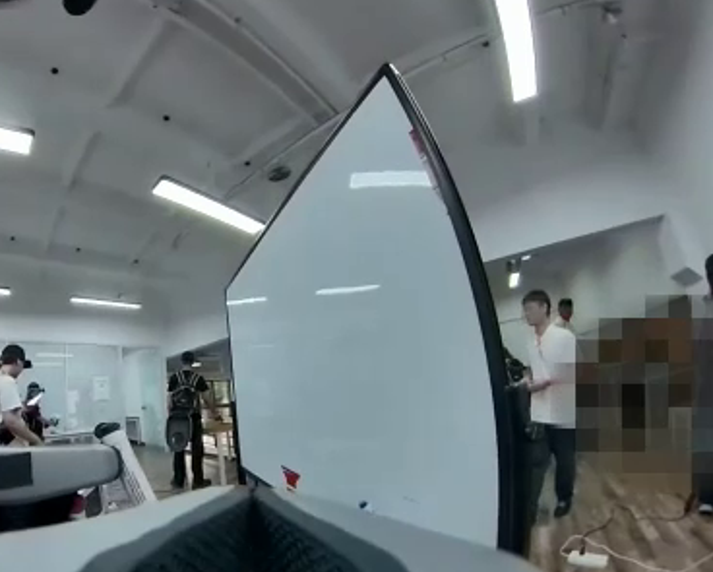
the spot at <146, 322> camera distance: 4.39 m
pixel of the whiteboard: <378, 355>
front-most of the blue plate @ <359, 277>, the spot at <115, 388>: blue plate not found
